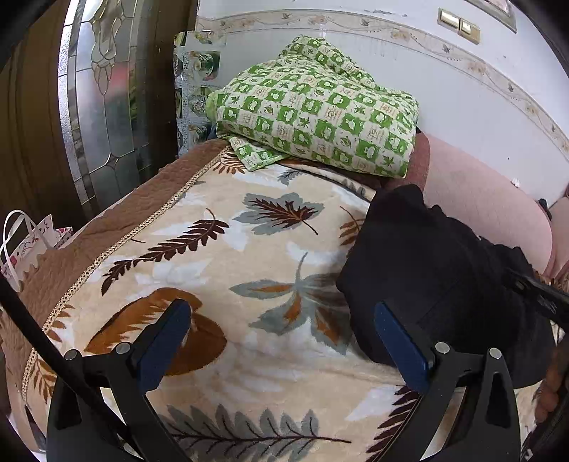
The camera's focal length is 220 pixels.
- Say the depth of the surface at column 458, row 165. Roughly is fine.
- ~0.42 m
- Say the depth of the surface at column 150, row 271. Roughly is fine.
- ~0.25 m
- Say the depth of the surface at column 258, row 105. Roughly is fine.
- ~0.43 m
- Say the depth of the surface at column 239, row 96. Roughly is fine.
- ~0.44 m
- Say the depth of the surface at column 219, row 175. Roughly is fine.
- ~0.47 m
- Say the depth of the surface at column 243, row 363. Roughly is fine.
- ~0.19 m
